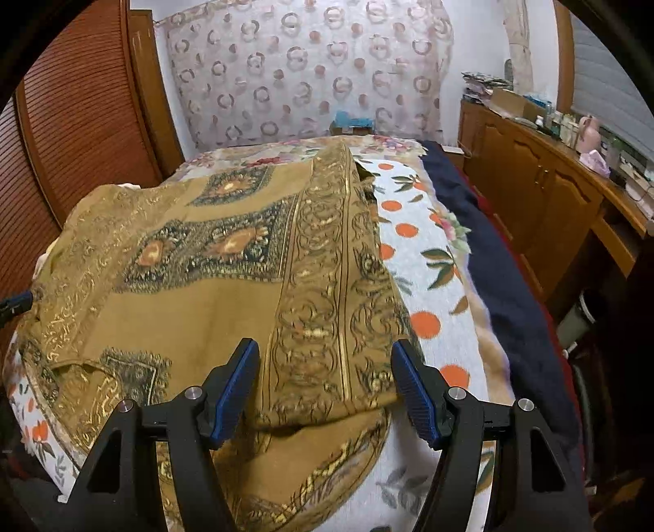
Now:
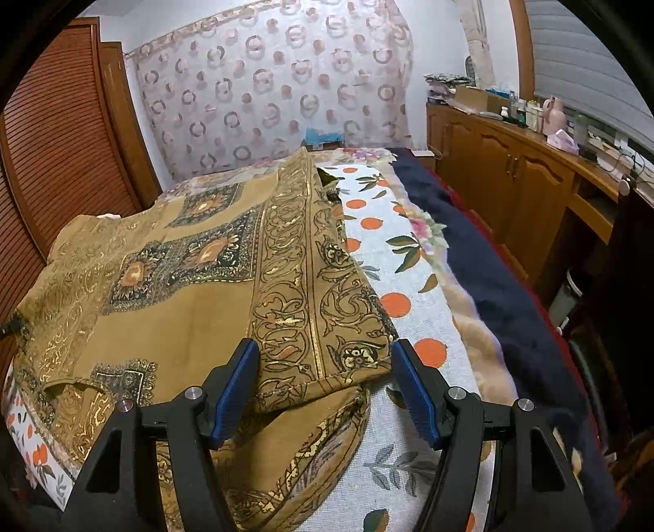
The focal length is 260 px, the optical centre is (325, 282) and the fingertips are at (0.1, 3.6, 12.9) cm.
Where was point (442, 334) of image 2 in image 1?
[467, 360]
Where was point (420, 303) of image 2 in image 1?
[449, 325]
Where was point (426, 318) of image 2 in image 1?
[454, 343]
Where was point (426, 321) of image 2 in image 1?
[453, 345]
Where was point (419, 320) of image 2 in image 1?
[446, 344]
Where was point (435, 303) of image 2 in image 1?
[464, 326]
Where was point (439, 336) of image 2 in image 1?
[464, 362]
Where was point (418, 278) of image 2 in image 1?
[450, 298]
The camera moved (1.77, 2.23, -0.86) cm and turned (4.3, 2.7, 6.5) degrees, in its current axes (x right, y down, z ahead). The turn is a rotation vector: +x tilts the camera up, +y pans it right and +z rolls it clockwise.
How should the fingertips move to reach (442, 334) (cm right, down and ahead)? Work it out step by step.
Same point in image 1: (467, 360)
Lens distortion: too large to triangulate
Estimated depth ≈ 15.7 cm
Right of the camera ≈ 7.7 cm
Down from the camera ≈ 3.5 cm
Offset = (right, down, depth) - fingertips = (7.7, 3.5, 15.7) - (0.1, 3.6, 12.9) = (7.6, -0.1, 2.8) cm
Between the fingers? no
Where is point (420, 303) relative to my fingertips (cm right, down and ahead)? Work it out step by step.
Same point in image 1: (449, 325)
Lens distortion: too large to triangulate
Estimated depth ≈ 17.5 cm
Right of the camera ≈ 6.7 cm
Down from the camera ≈ 1.5 cm
Offset = (right, down, depth) - fingertips = (6.7, 1.5, 17.5) - (0.1, 3.6, 12.9) = (6.6, -2.1, 4.6) cm
Between the fingers? no
